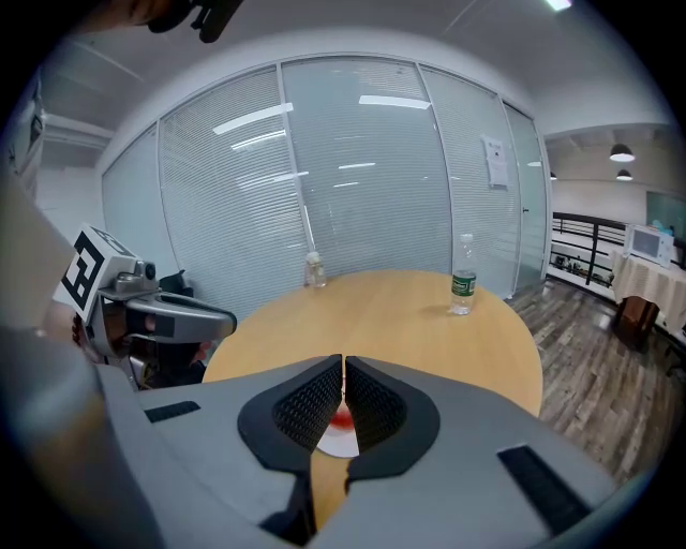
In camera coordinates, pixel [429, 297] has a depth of 0.53 metres.
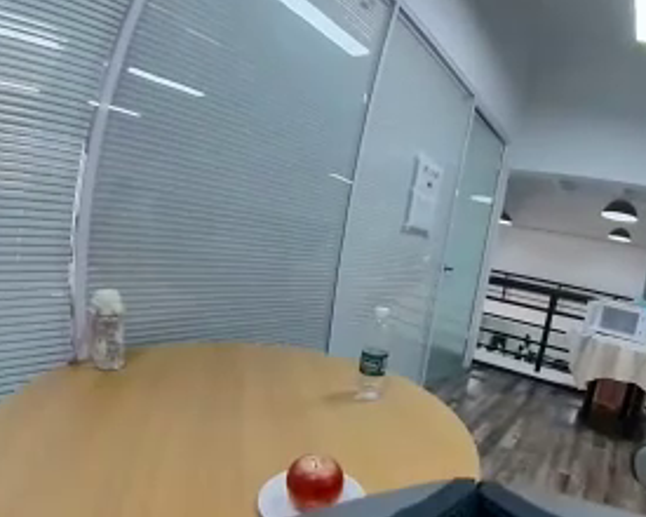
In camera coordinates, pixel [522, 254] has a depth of 4.36 metres.
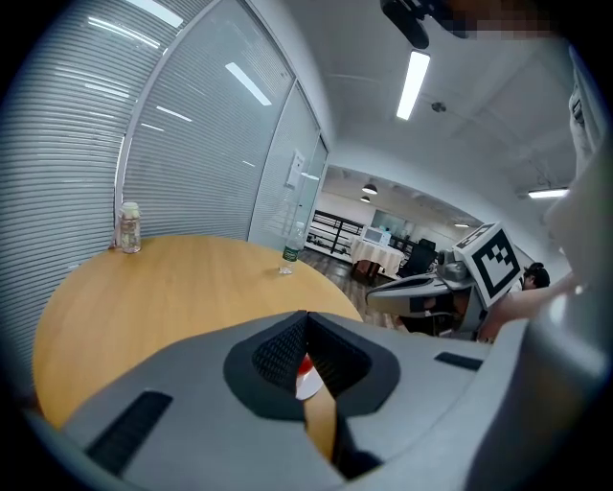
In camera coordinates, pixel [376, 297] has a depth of 0.17 metres.
